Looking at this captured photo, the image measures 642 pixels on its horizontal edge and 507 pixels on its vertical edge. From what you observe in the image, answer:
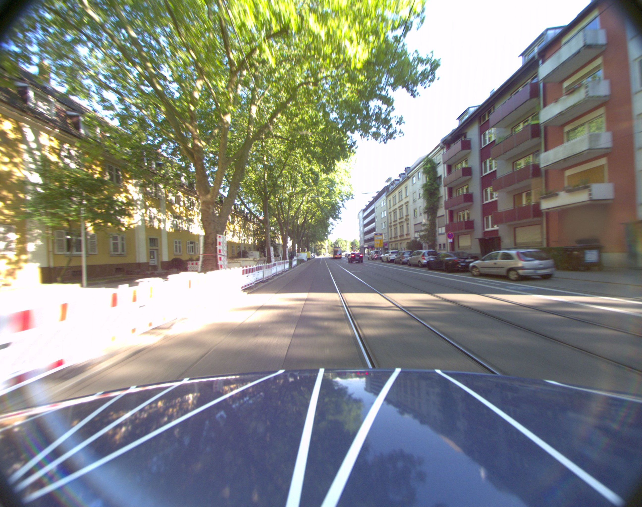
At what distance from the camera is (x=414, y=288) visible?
1018 cm

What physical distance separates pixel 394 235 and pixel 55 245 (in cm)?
4771

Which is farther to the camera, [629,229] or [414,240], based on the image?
[414,240]

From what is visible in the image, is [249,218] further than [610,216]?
Yes

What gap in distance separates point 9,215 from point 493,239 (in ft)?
113

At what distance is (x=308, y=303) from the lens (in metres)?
7.61

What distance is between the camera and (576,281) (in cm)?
993

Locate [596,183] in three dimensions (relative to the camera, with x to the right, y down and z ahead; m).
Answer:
(15.48, -4.10, 12.74)

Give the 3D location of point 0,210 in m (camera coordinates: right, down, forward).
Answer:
(-17.11, -2.44, 11.99)

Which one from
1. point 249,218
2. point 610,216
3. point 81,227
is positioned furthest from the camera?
point 249,218

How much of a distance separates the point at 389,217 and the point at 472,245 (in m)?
29.2

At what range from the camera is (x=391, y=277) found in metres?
14.4

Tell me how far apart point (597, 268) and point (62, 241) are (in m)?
31.1

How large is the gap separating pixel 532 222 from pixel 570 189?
4.13 m

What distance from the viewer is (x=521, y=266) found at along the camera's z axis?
32.1 ft

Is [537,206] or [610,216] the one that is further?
[537,206]

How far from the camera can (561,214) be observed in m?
14.2

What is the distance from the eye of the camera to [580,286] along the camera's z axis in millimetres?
9015

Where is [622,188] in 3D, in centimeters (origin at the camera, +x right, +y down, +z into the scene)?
(1540, -346, 1159)

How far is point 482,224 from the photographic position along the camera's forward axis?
74.2ft

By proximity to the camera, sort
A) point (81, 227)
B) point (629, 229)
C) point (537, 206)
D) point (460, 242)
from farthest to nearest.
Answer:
1. point (460, 242)
2. point (537, 206)
3. point (81, 227)
4. point (629, 229)

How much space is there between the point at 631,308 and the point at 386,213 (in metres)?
50.1

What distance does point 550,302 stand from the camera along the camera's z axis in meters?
6.74
